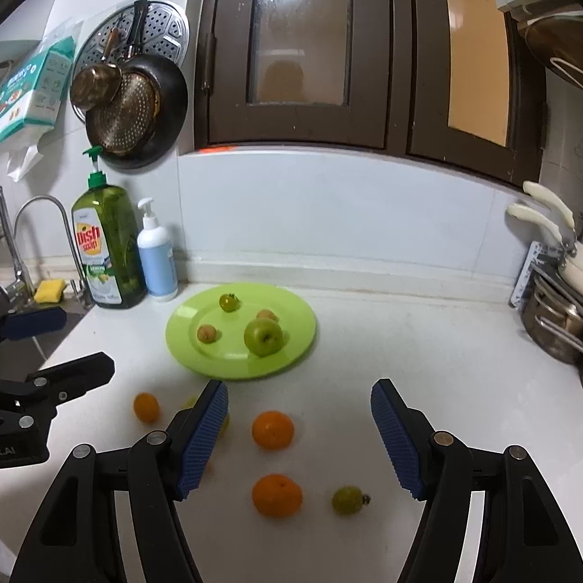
which one's actually smaller, the green apple or the small green fruit at pixel 347,499?

The small green fruit

To drag the small green fruit at pixel 347,499 across to the green apple, does it go up or down in the image?

Up

Relative to the small green fruit at pixel 347,499, is the green plate at pixel 295,350 farther from or closer to the camera?

Farther

To put the small green fruit at pixel 347,499 at the green plate at pixel 295,350, which way in the frame must it move? Answer with up or down.

Up

Which is true of the green apple compared with the small green fruit at pixel 347,499: it is farther from the camera, or it is closer to the camera?

Farther

